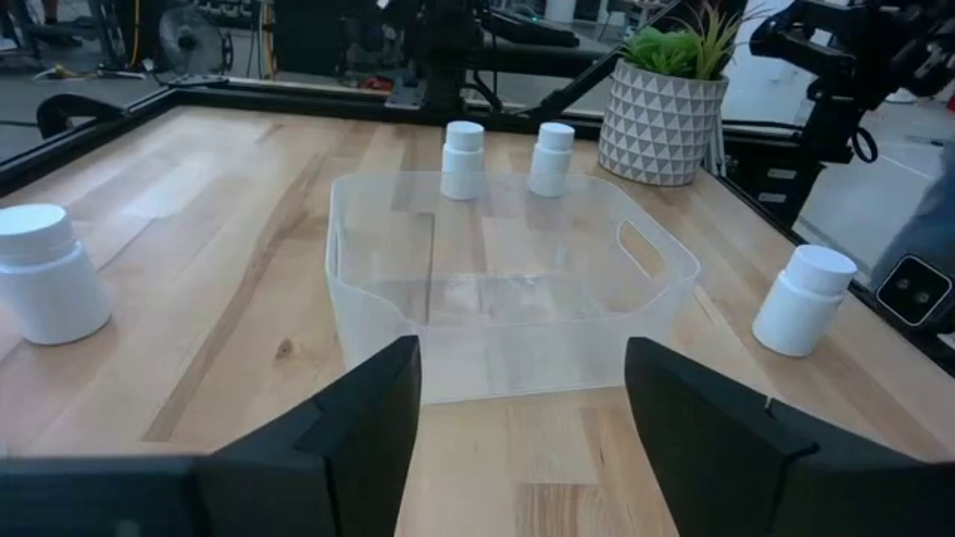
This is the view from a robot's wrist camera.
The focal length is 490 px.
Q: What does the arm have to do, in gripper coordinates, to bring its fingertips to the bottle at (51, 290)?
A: It's 24.3 centimeters to the left, 4.1 centimeters down and 14.2 centimeters forward.
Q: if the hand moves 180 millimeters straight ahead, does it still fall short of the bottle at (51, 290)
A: No.
